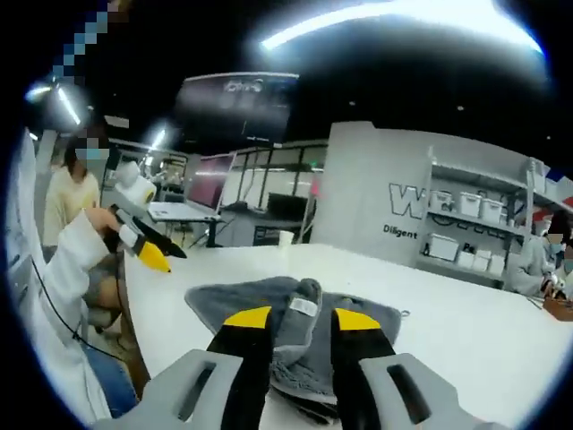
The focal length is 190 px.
The estimated depth of point (398, 364) from the camera is 0.05 meters.
The estimated depth of point (361, 177) from the camera is 2.72 meters.
The estimated depth of point (176, 158) from the camera is 4.41 meters.
The estimated depth of point (382, 73) from the camera is 1.51 meters.
The estimated depth of point (348, 126) from the camera is 2.81 meters.
The estimated depth of point (387, 212) from the camera is 2.56 meters.
Measured from the camera, point (455, 174) is 1.66 meters away.
